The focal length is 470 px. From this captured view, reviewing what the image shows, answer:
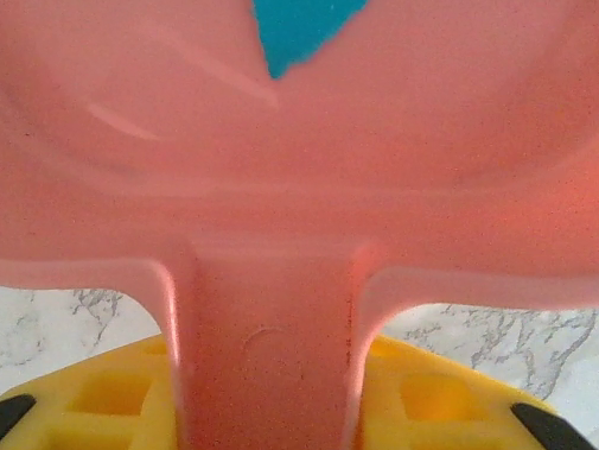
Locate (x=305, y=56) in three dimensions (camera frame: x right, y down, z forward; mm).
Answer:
(1, -33, 91)

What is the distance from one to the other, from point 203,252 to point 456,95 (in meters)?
0.061

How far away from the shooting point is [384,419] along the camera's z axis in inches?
2.66

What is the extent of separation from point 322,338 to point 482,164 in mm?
53

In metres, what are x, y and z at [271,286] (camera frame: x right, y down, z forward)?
(-0.004, 0.008, 0.064)

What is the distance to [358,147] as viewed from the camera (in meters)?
0.095

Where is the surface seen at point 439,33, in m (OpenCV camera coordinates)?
(0.027, -0.037, 0.089)

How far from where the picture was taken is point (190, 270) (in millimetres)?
63

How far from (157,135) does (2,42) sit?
35 mm

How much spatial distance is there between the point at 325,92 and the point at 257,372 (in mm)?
56

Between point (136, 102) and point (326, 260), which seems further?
point (136, 102)

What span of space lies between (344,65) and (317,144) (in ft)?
0.053

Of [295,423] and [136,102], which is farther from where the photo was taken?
[136,102]

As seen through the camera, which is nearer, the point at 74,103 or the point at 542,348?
the point at 74,103

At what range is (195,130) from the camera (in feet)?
0.310

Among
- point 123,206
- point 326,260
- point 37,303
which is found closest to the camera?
point 326,260

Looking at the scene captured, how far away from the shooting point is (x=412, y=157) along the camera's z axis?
9.6 cm

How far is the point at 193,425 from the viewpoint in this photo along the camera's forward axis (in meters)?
0.066

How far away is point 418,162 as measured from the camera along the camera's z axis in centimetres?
9.6

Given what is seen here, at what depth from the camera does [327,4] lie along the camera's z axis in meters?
0.087

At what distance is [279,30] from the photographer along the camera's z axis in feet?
0.290

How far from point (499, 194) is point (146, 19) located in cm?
7.6

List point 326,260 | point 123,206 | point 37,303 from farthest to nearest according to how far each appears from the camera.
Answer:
point 37,303 → point 123,206 → point 326,260
